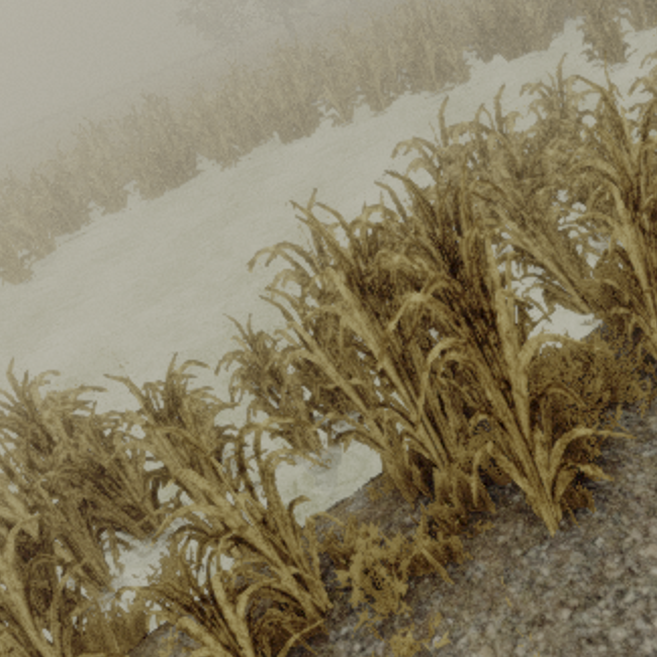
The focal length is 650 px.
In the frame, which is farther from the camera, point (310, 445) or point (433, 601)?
point (310, 445)

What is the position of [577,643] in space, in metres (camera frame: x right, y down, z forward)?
(1.19, 1.48, 3.09)

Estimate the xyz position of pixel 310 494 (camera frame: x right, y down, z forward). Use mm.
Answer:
(-123, 1437, 5921)

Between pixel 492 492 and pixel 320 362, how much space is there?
1.48 meters

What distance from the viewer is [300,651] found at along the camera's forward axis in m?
3.73

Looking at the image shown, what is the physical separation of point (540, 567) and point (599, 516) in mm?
442

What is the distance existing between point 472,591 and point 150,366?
6734 mm

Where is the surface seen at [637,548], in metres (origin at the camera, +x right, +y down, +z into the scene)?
(1.62, 1.13, 3.32)

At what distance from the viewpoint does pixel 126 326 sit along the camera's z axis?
1105 centimetres

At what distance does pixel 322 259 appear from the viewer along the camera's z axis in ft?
20.5

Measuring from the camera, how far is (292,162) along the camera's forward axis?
15.5 m

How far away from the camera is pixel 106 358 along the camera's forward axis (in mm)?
10255

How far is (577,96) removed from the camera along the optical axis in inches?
318

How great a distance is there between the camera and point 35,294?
13931mm

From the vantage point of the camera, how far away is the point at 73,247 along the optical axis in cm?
1595

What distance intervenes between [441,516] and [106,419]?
10.2 ft

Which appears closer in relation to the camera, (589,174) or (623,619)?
(623,619)

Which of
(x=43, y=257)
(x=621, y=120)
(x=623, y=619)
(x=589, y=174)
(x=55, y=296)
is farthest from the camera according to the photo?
(x=43, y=257)

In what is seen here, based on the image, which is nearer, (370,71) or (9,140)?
(370,71)

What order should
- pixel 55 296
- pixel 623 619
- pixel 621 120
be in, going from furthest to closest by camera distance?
pixel 55 296 > pixel 621 120 > pixel 623 619

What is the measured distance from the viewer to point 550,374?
362cm

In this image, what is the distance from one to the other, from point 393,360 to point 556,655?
5.69 feet
